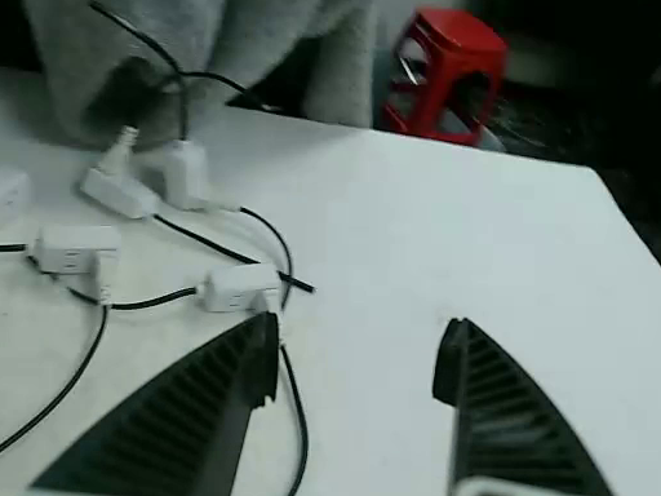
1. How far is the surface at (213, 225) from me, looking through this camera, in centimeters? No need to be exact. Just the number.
44
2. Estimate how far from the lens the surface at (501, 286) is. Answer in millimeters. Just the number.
463
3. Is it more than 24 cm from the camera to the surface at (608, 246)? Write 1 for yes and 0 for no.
1
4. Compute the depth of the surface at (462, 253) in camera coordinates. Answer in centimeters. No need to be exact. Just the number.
48
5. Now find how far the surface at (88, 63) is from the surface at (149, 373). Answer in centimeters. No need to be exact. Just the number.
21
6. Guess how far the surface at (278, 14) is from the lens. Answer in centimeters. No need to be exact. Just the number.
43
